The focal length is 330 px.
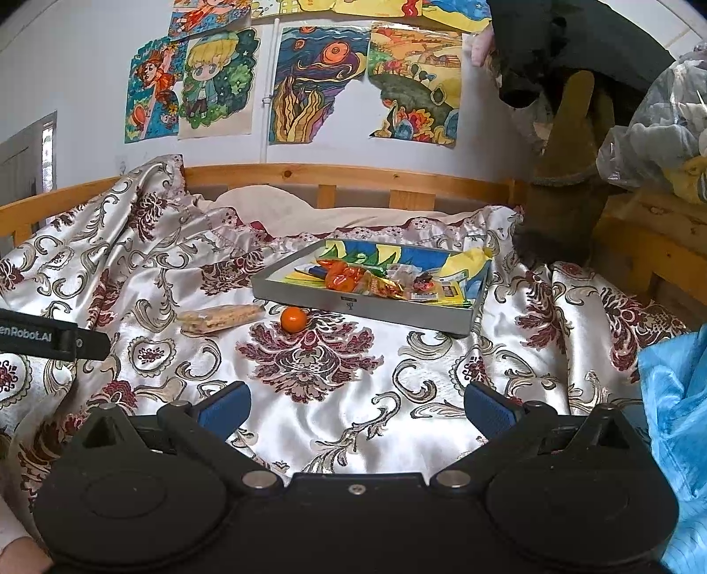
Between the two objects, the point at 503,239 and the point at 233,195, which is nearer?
the point at 503,239

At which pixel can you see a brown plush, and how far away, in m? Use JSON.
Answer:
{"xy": [570, 177], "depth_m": 0.400}

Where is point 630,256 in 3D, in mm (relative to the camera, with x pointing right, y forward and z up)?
(438, 393, 77)

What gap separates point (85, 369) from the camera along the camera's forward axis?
0.279 meters

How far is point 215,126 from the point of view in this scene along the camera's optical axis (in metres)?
0.827

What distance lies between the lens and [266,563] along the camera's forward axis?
0.116ft

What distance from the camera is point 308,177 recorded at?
0.830 meters

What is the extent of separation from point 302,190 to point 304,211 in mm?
78

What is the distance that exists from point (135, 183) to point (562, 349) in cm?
88.3

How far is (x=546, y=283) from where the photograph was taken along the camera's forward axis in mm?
441

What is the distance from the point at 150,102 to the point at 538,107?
1.131 metres

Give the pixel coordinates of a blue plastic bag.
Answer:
(676, 420)

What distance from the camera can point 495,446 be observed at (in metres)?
0.066

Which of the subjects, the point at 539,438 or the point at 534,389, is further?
the point at 534,389

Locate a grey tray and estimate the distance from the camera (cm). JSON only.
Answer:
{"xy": [367, 308], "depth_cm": 44.7}

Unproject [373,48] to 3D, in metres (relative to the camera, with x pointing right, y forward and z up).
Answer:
(0.043, 0.721, 0.717)

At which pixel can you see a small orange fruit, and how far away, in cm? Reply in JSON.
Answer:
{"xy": [294, 319], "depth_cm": 41.7}

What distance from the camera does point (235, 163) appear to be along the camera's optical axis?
2.872 ft

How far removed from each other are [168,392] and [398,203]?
0.720m

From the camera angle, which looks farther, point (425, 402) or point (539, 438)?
point (425, 402)

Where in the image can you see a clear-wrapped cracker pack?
[220,317]

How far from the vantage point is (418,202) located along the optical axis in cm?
83.7
